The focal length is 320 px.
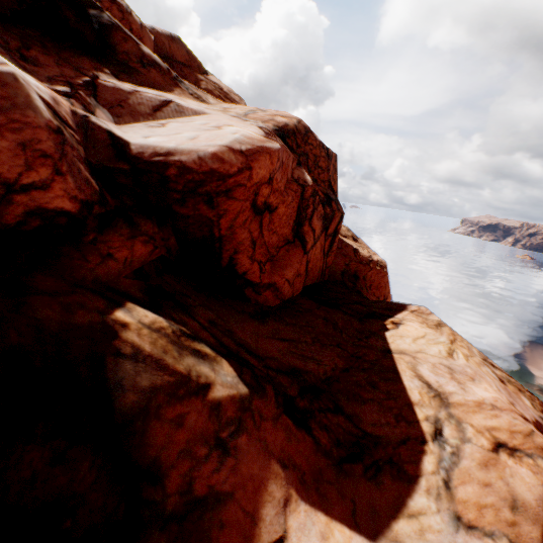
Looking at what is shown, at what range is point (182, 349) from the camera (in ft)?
22.2

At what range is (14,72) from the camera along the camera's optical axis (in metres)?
6.76

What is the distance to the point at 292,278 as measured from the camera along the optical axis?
1270 centimetres

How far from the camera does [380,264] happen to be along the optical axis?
23342 millimetres

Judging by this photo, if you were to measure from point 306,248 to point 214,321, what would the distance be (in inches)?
233

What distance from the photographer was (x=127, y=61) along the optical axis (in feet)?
45.6

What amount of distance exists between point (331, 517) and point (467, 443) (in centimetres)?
386

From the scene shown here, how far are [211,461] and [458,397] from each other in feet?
22.1

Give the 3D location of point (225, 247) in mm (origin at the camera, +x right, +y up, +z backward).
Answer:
(-1434, 794, -10275)

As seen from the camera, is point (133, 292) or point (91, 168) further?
point (91, 168)

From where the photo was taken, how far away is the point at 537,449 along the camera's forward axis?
7.65m

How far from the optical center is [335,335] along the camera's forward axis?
11.1m

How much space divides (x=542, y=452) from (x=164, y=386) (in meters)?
8.75

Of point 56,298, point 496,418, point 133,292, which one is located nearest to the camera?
point 56,298

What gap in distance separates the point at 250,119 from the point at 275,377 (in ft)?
38.5

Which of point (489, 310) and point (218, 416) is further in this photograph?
point (489, 310)

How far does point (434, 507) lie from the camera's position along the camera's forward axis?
6720mm

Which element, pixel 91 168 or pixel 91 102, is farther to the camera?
pixel 91 102

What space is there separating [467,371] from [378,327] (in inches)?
124

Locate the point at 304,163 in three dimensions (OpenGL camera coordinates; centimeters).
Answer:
(159, 515, -1509)

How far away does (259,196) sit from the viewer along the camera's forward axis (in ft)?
33.9

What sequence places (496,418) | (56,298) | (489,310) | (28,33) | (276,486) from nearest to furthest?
(56,298)
(276,486)
(496,418)
(28,33)
(489,310)

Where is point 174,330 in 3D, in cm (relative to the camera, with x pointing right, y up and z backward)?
(-212, -127, -723)
